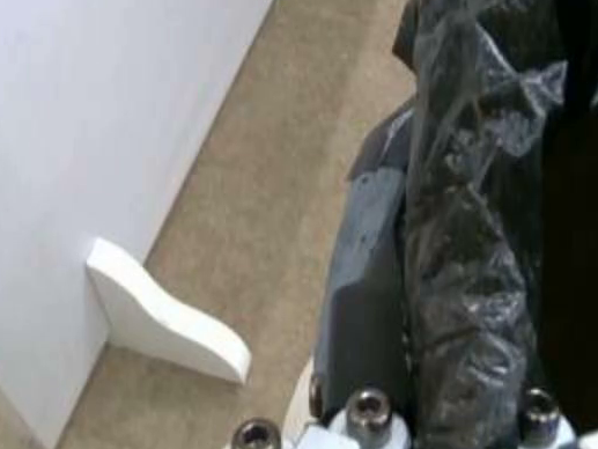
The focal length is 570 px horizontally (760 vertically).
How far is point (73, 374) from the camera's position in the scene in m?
0.53

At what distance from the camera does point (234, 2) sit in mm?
722

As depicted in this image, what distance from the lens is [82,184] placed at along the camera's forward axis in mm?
495

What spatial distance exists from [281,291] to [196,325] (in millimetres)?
109

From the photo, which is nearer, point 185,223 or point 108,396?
point 108,396

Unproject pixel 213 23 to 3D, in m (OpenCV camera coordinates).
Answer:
(-0.095, -0.170, 0.674)

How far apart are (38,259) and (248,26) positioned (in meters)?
0.41

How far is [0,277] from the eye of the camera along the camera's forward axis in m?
0.42

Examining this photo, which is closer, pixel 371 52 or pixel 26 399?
pixel 26 399

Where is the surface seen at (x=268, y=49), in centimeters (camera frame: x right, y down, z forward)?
(-3.8, -17.9, 80.5)

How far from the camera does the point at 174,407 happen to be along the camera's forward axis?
56.0 centimetres

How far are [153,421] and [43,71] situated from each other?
25.8cm

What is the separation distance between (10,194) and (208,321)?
193mm

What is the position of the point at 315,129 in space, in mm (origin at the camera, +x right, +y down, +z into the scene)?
(23, -90, 734)

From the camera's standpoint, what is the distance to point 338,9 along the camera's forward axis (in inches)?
33.42

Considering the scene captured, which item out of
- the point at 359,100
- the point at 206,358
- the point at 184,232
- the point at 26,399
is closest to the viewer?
the point at 26,399

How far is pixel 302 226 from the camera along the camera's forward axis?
0.66 m

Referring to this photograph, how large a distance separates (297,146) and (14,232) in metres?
0.36

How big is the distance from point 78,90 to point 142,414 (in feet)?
0.76

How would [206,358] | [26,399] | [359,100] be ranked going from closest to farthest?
[26,399] < [206,358] < [359,100]

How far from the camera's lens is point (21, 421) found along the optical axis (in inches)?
18.90

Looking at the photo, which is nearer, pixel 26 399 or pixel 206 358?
pixel 26 399

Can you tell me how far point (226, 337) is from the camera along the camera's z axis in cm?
55.3
